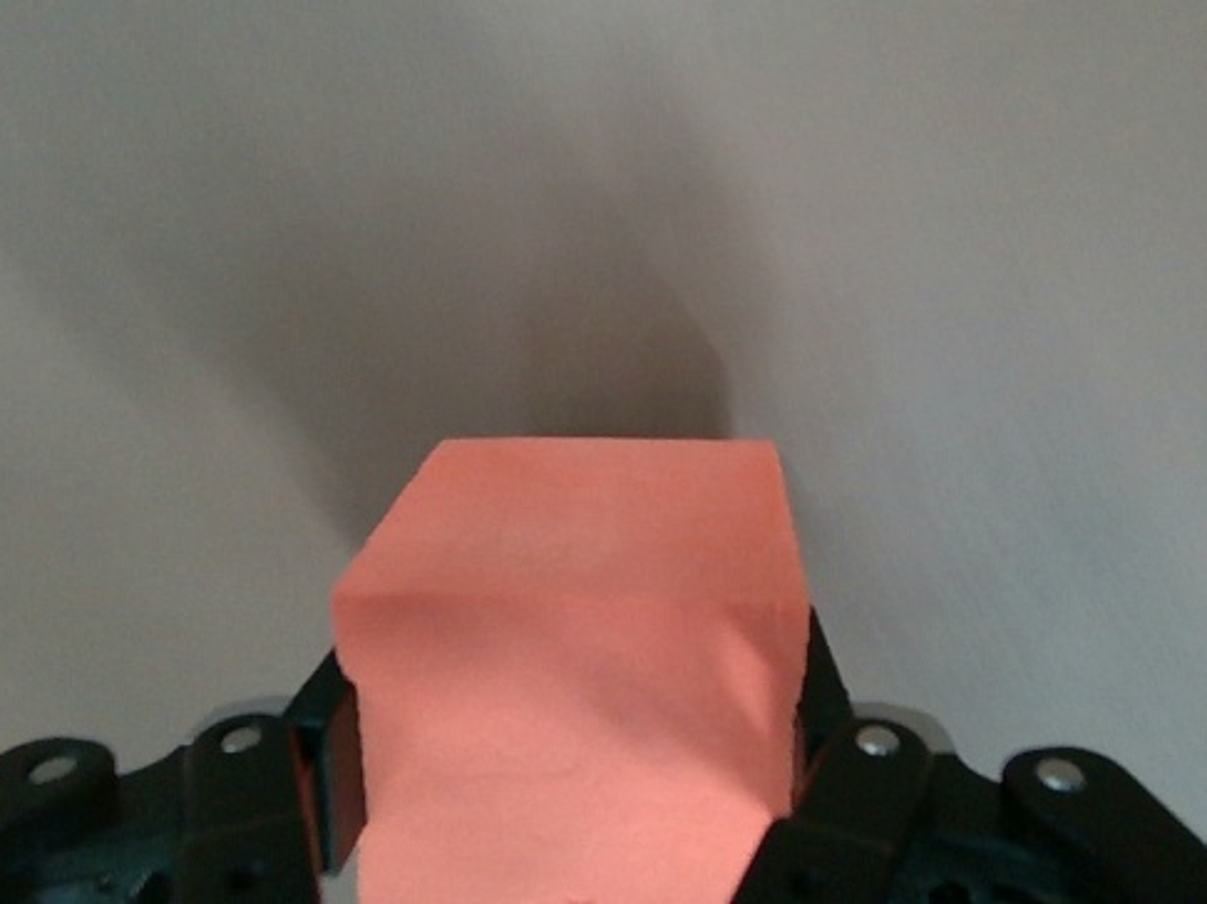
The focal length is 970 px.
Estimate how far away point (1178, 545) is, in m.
0.201
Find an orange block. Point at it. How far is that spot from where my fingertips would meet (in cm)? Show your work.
Where the fingertips would meet: at (588, 682), depth ≈ 16.4 cm
Orange block: at (572, 617), depth ≈ 12.1 cm
Forward = object depth − fingertip depth = 12.1 − 16.4 = -4.3 cm
Right of the fingertips ≈ 0.1 cm
Down from the fingertips ≈ -2.5 cm
Straight-line distance = √(forward² + right² + down²) = √((-4.3)² + 0.1² + (-2.5)²) = 5.0 cm
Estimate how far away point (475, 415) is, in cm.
19.8
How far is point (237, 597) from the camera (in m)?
0.209
